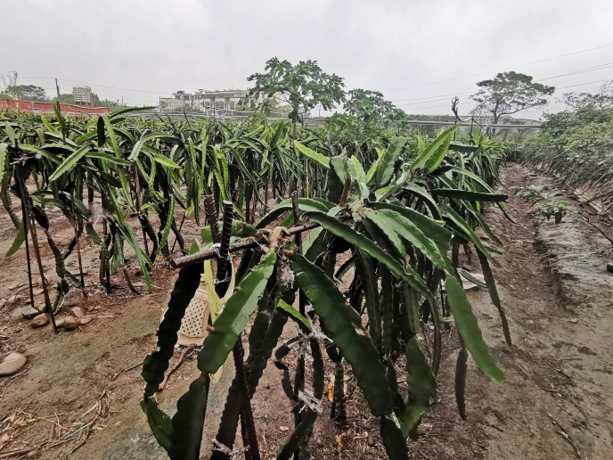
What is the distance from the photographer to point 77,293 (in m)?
1.98

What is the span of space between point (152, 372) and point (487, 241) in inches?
139

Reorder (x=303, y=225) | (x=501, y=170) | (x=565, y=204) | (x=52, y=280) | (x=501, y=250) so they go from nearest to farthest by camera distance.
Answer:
1. (x=303, y=225)
2. (x=52, y=280)
3. (x=565, y=204)
4. (x=501, y=250)
5. (x=501, y=170)

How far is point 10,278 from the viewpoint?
2106 mm

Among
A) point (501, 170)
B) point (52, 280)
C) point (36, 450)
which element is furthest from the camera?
point (501, 170)

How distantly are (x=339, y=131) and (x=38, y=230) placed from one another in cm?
308

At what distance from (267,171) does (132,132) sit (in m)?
1.01

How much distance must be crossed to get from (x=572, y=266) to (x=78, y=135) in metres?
3.55

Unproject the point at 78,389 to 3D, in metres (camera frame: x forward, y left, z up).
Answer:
(1.37, 0.93, -0.65)

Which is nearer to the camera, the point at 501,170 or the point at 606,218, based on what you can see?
the point at 606,218

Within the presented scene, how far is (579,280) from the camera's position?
8.31 feet

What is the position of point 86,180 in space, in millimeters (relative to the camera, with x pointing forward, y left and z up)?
(1459, 984, 223)

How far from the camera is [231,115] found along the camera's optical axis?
1074cm

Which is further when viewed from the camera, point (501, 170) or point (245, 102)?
point (501, 170)

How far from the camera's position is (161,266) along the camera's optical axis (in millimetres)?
2444

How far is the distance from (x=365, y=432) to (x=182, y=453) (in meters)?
0.93

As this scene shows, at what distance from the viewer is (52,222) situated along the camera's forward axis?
3.11 metres

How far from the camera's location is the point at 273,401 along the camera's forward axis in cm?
136

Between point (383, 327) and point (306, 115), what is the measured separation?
101 inches

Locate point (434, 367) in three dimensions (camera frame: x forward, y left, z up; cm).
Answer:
(101, -36, -39)

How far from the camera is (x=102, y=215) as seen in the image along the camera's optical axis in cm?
154

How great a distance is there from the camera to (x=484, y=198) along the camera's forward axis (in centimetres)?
79

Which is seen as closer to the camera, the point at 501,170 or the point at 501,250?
the point at 501,250
